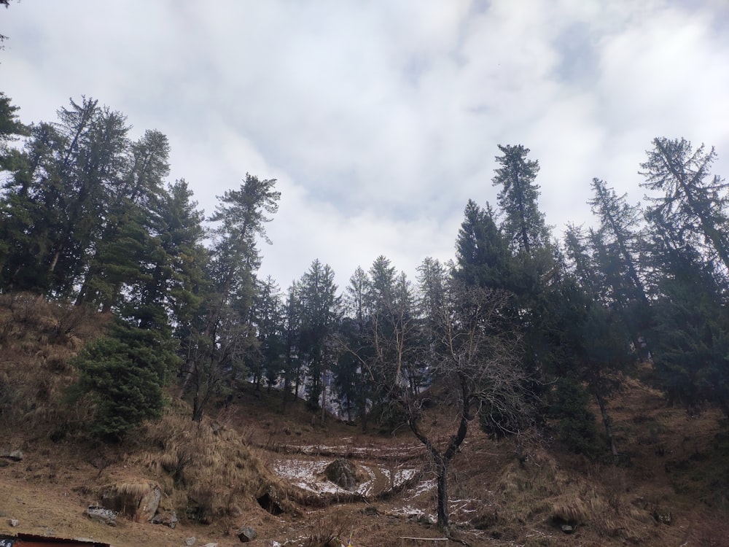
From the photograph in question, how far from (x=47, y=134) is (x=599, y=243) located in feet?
132

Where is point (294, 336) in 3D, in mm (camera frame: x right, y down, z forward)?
(-7989, 7161, 40531)

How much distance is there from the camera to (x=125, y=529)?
31.0 feet

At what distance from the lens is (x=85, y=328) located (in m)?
19.0

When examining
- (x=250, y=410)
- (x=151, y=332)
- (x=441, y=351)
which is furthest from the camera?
(x=250, y=410)

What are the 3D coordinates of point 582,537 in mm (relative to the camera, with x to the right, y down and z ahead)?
(6982, 8451, 11414)

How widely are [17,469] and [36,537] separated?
1009 centimetres

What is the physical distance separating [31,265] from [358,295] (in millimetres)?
26328

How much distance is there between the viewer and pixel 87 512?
941 centimetres

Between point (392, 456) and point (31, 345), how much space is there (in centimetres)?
1960

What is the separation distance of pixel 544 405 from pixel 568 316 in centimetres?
495

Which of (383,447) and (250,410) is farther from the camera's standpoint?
(250,410)

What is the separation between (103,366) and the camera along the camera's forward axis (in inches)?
499

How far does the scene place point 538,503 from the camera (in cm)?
1354

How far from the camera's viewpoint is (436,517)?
44.4ft

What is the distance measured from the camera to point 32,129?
23266 millimetres

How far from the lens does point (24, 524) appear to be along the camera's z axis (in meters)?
7.67

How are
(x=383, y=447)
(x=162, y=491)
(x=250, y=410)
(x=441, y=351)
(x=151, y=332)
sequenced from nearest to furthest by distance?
(x=162, y=491), (x=151, y=332), (x=441, y=351), (x=383, y=447), (x=250, y=410)

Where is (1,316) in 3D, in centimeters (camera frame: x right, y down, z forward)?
(-1707, 200, 1677)

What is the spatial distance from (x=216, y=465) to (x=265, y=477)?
7.45 feet

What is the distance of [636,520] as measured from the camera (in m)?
12.0

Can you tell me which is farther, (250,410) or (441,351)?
(250,410)

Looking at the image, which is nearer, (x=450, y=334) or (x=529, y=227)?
(x=450, y=334)
